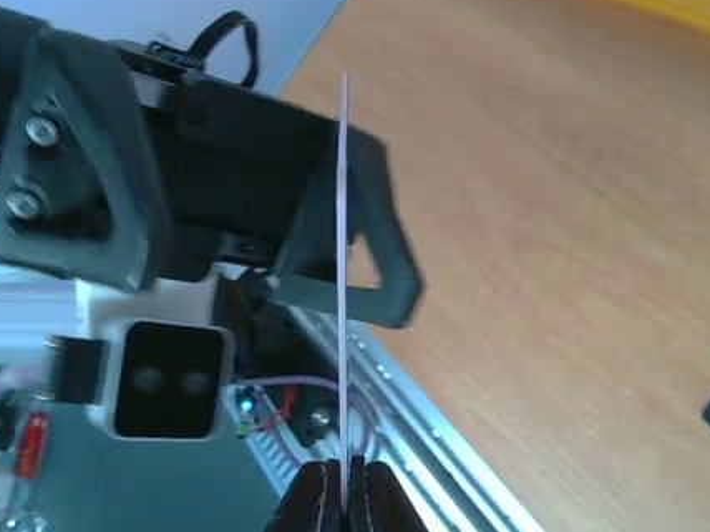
Tell me how far into the scene point (639, 33) sits, measured from the camera. (in millimetres) Just the number. Answer: 513
So how much further back is point (108, 474) than point (551, 110), then? (in millimetres) Just the number. Answer: 222
Please tell me the depth of point (621, 231) as seen from the camera. (in millimetres) Just the number. Answer: 485
If I'm looking through this camera, how far away is point (674, 469)? (in millimetres) Just the number. Answer: 426
Guess how far point (324, 45) is from the lens. (in millimetres) Just the number. Answer: 732
How much distance separates the camera from point (486, 120)? (in millimetres) Just the number. Answer: 578
Estimate the true distance between point (551, 110) and point (621, 231). (in millimetres) Just the number. Answer: 123
